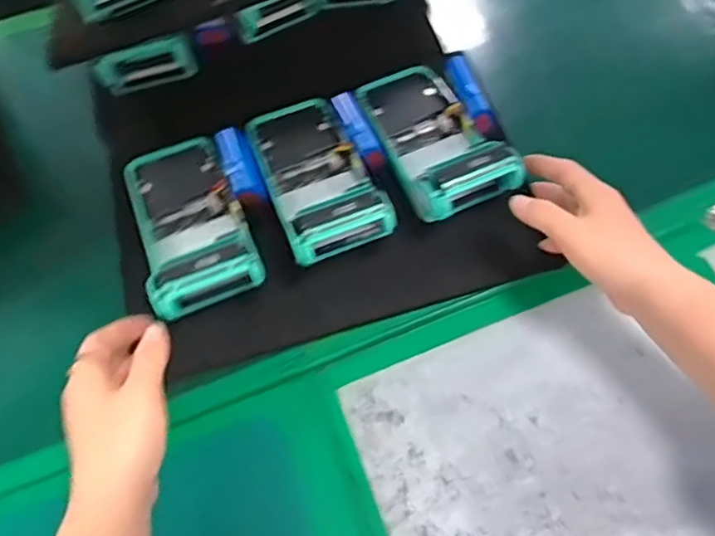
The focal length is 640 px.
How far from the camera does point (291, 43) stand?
71.1 cm

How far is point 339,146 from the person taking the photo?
55.3 cm

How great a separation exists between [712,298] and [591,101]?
0.366 metres

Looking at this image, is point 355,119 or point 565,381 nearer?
point 565,381

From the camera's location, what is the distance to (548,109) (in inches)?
28.83

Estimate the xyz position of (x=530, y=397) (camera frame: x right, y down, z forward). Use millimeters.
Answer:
(132, 99, 482)

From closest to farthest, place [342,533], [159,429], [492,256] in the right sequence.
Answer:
1. [159,429]
2. [342,533]
3. [492,256]

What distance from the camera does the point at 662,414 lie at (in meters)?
0.469

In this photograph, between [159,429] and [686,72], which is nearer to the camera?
[159,429]

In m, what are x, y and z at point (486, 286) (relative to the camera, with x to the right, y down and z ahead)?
(0.108, 0.016, 0.530)

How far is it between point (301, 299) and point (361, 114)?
0.560 ft

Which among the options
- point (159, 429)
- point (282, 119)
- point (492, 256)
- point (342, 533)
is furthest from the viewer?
point (282, 119)

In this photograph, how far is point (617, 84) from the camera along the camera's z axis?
26.00 inches

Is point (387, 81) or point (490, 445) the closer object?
point (490, 445)

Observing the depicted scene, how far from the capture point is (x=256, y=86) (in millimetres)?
731

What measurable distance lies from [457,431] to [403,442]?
4.2 centimetres

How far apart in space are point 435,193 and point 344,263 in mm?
101

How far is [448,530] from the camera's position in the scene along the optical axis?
1.445 feet

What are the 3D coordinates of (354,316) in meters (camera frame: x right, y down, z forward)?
(-0.002, 0.040, 0.531)

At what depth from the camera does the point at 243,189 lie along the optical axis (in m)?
0.530

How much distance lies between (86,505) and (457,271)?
314mm

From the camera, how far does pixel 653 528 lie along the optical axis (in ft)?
1.415

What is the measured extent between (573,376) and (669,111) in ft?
1.034
